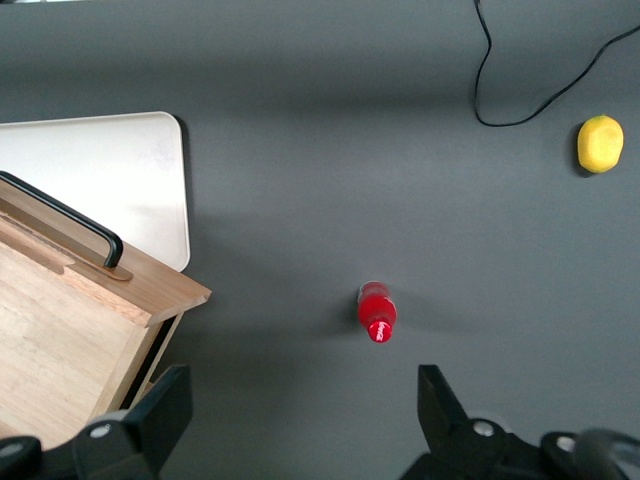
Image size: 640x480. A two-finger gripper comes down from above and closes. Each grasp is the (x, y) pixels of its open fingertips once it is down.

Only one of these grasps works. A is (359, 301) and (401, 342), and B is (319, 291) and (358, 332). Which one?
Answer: A

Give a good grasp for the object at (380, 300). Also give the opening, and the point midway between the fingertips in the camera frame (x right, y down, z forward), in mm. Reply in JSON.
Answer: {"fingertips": [[356, 314], [404, 327]], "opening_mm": 61, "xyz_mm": [68, 99, 472]}

